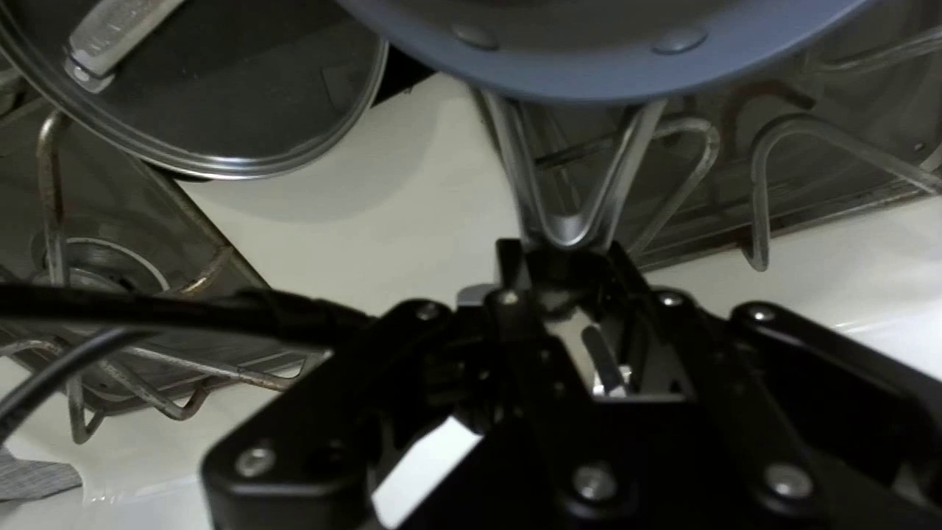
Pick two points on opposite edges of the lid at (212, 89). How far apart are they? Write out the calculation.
Physical size ≈ 14.9 cm
Endpoints: (39, 89), (375, 89)
Size in the image = 375 - 39 = 336 px
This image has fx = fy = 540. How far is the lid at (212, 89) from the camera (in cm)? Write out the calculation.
Depth = focal length * physical size / size in the image = 540 * 14.9 / 336 = 23.9 cm
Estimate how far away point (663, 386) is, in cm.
12.3
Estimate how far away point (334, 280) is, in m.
0.331
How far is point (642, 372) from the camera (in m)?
0.140
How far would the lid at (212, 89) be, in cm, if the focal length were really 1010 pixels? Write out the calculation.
Depth = focal length * physical size / size in the image = 1010 * 14.9 / 336 = 44.8 cm
